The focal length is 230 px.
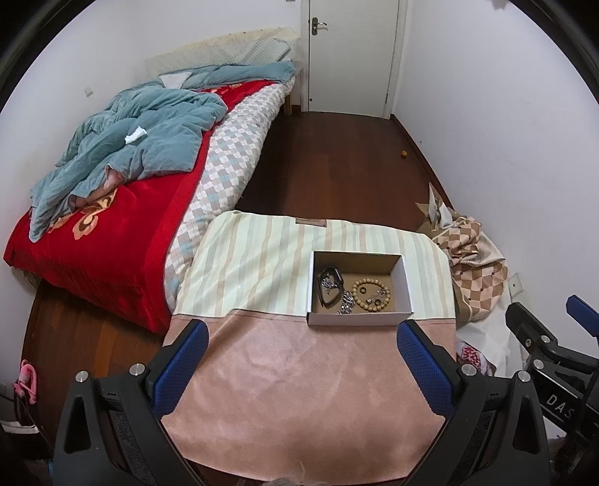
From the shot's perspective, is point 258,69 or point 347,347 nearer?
point 347,347

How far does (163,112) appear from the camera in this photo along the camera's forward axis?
2.345 feet

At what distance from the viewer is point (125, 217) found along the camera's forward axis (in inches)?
19.24

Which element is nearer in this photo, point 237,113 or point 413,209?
point 237,113

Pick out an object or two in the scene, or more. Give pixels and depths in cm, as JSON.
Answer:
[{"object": "box", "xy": [359, 318], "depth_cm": 36.5}]

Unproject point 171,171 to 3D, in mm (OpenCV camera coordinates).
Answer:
(-399, -255, 592)

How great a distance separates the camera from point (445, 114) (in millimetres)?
1052

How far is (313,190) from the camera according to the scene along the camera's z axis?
1310 mm

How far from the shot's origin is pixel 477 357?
1.845 feet

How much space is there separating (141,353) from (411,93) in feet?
8.300

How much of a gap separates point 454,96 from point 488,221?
79.7 centimetres

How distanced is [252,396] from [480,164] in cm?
130.0

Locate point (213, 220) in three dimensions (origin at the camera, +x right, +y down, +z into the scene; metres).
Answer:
(-0.225, -0.087, 0.559)

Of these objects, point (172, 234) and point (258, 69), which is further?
point (258, 69)

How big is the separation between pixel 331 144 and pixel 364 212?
2.473 feet

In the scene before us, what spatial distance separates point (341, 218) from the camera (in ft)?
3.883

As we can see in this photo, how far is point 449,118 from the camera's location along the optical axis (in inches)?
40.14

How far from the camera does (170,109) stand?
0.728 metres
